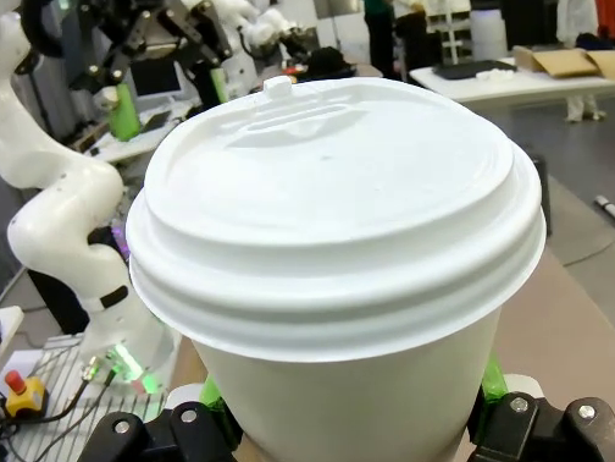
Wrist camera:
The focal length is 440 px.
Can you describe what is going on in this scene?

A gripper with black and green parts is around a white cup with a white lid, which fills much of the view. Behind it on the left is a white robot arm, and further back there are tables and a few people in a room.

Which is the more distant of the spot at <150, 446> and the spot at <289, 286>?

spot at <150, 446>

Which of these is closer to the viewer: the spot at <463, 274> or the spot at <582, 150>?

spot at <463, 274>

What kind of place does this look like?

It looks like a robotics lab or workshop.

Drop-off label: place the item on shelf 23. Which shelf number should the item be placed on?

Shelf 23.

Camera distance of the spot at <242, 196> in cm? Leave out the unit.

7.4

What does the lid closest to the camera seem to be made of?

It seems to be made of white plastic.

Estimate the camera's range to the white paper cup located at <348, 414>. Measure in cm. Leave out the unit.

7.8

